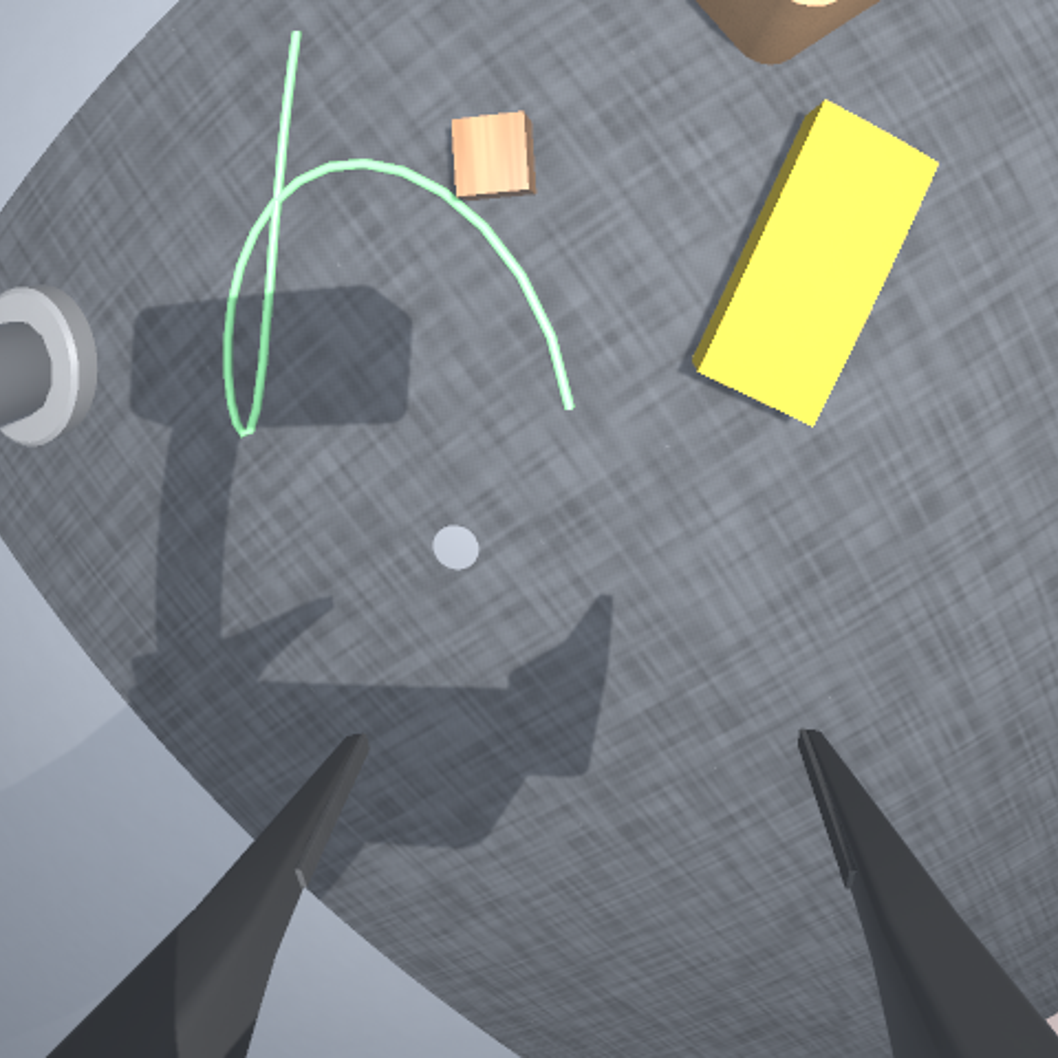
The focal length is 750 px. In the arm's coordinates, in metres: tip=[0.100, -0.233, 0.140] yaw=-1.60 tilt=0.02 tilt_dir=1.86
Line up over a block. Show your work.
Block: pixel (814, 263)
Where the gripper would land: (611, 464)
Gap right in the image ≈ 0.085 m
Gap up in the image ≈ 0.092 m
Image right, in the arm's axes = (cos(yaw), sin(yaw)) = (cos(-1.60), sin(-1.60)) = (-0.029, -1.000)
Image up, in the arm's axes = (-sin(yaw), cos(yaw)) = (1.000, -0.029)
Move = gap right × image right + gap up × image up = 0.085 × (-0.029, -1.000) + 0.092 × (1.000, -0.029) = (0.090, -0.088) m
New position = tip + move = (0.100, -0.233) + (0.090, -0.088) = (0.190, -0.321) m
Length of the move = √(0.090² + (-0.088)²) = 0.126 m
Lined up before moving (within 0.02 m)? 0.126 ≥ 0.02, so no
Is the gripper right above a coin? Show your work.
Coin: pixel (457, 547)
Where the gripper would land: (611, 464)
Gap right in the image ≈ -0.076 m
Gap up in the image ≈ -0.039 m
Image right, in the arm's axes = (cos(yaw), sin(yaw)) = (cos(-1.60), sin(-1.60)) = (-0.029, -1.000)
Image up, in the arm's axes = (-sin(yaw), cos(yaw)) = (1.000, -0.029)
Move = gap right × image right + gap up × image up = -0.076 × (-0.029, -1.000) + (-0.039) × (1.000, -0.029) = (-0.037, 0.077) m
New position = tip + move = (0.100, -0.233) + (-0.037, 0.077) = (0.063, -0.156) m
Length of the move = √((-0.037)² + 0.077²) = 0.085 m
Lined up (within 0.02 m)? 0.085 ≥ 0.02, so no
